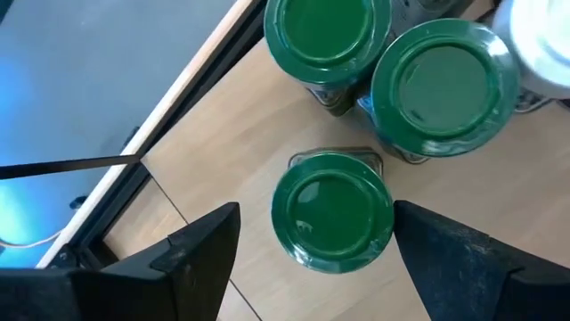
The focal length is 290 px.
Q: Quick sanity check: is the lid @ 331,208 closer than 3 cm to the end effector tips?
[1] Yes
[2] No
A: [1] Yes
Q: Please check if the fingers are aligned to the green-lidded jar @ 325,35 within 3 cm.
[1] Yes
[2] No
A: [2] No
